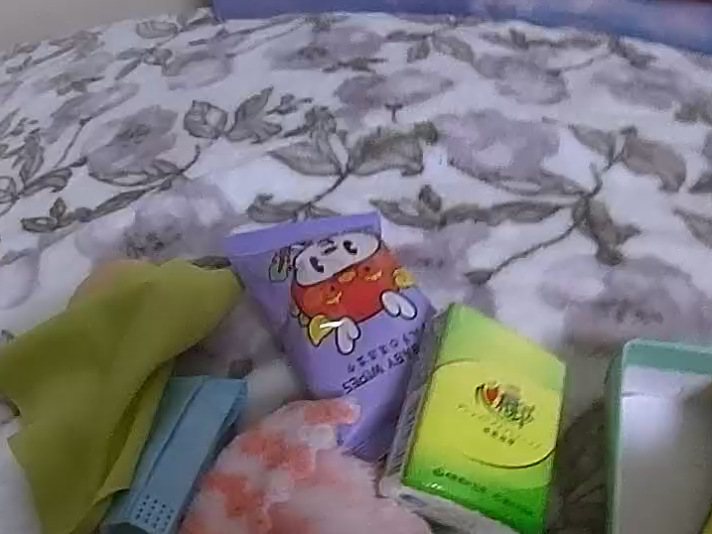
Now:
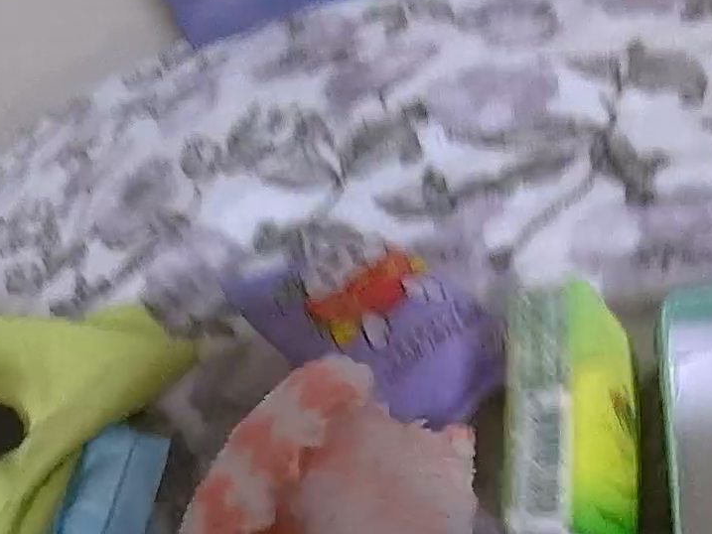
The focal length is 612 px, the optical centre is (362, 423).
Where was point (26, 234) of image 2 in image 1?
[6, 147]
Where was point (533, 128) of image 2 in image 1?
[527, 177]
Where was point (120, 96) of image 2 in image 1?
[131, 42]
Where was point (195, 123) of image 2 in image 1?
[204, 87]
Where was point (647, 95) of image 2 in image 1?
[632, 175]
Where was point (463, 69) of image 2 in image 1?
[473, 108]
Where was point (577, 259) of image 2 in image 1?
[546, 295]
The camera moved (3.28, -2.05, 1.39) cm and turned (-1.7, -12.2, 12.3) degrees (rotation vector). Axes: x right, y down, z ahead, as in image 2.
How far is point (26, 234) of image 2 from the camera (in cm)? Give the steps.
Match in image 1: (6, 147)
Lens distortion: too large to triangulate
Depth ~ 38.1 cm
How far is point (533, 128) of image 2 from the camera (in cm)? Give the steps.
Match in image 1: (527, 177)
Lens distortion: too large to triangulate
Depth ~ 22.8 cm
